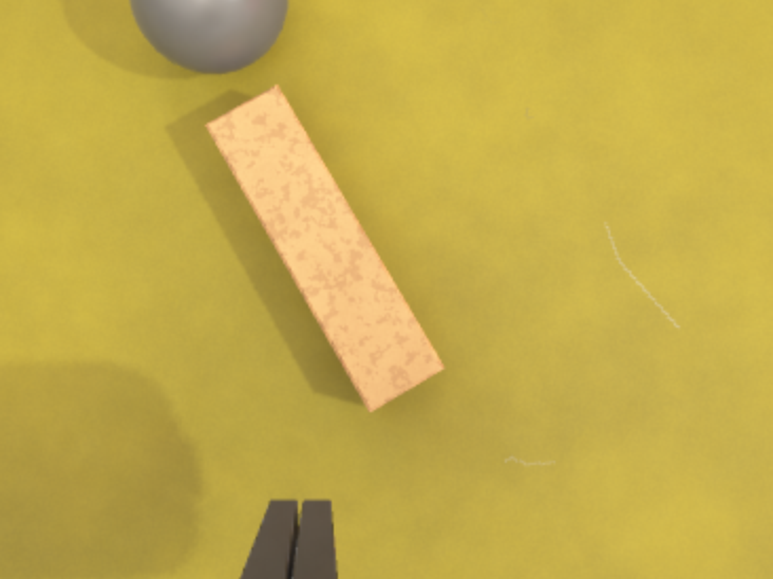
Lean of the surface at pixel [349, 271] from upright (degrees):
90°
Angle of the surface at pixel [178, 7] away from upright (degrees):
52°
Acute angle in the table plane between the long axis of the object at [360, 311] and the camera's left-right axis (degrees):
60°
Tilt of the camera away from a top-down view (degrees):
5°
